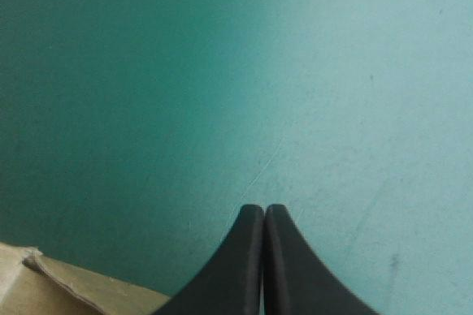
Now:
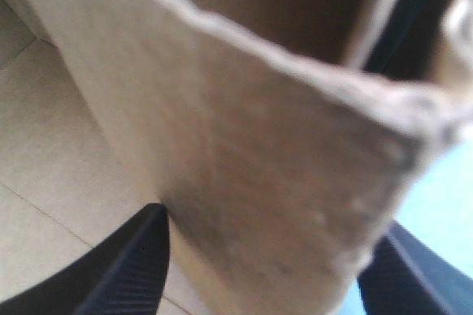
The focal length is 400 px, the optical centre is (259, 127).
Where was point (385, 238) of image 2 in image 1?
on the gripper
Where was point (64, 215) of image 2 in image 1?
out of view
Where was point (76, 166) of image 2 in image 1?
out of view
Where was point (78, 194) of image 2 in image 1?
out of view
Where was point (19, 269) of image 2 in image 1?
out of view
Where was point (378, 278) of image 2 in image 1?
on the gripper
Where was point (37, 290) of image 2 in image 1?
on the gripper
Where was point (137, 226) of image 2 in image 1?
on the gripper
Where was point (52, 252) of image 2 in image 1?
out of view
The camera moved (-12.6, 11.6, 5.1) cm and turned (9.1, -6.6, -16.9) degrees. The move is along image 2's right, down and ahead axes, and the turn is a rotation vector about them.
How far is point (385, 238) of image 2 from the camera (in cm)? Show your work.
In image 1: it moves with the camera, so can't triangulate
Depth ≈ 9.9 cm
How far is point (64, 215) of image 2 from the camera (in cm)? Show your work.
In image 1: out of view, so can't triangulate
Depth ≈ 22.9 cm
